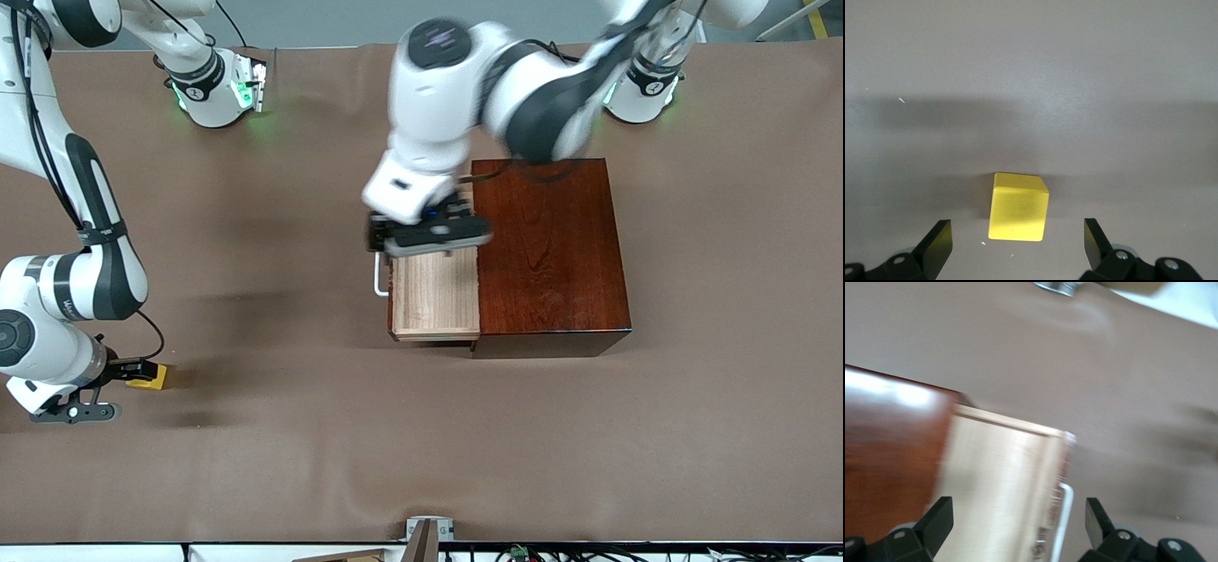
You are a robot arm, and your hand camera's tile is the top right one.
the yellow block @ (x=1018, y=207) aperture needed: 0.050m
